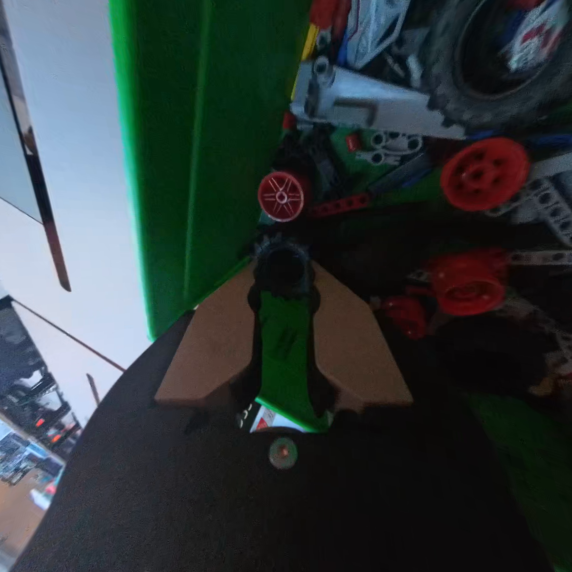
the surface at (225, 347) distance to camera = 7.9 cm
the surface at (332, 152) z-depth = 14.4 cm
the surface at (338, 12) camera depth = 10.9 cm
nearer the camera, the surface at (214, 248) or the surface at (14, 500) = the surface at (214, 248)
